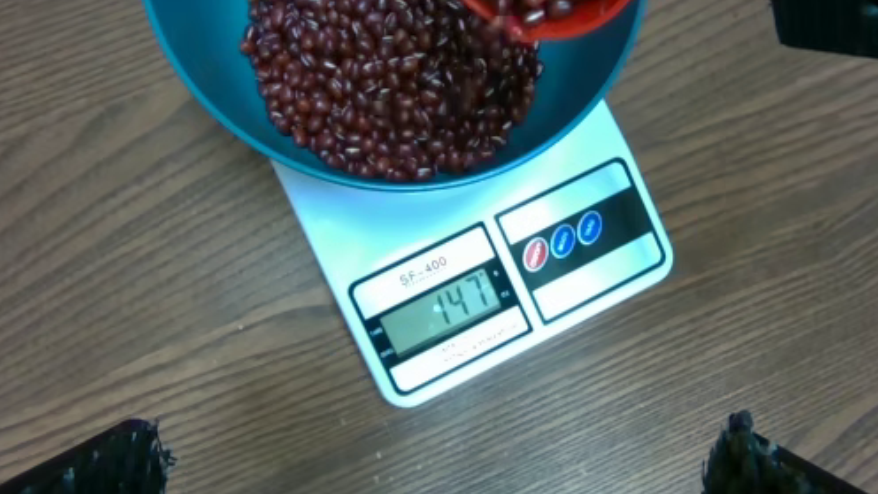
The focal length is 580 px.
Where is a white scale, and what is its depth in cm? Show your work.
Pixel: (468, 268)
Edges: (333, 290), (629, 153)
Apparent span = √((629 − 333)² + (290 − 153)²) = 326 px
Physical span ≈ 15.0 cm
Depth = focal length × physical span ÷ apparent span = 580 × 15.0 ÷ 326 = 26.7 cm
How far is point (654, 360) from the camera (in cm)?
28.3
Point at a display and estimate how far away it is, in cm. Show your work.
Pixel: (445, 310)
Edges: (389, 337), (493, 287)
Apparent span = √((493 − 389)² + (337 − 287)²) = 115 px
Physical span ≈ 5.2 cm
Depth = focal length × physical span ÷ apparent span = 580 × 5.2 ÷ 115 = 26.2 cm
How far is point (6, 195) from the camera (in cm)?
26.5
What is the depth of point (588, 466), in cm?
27.5
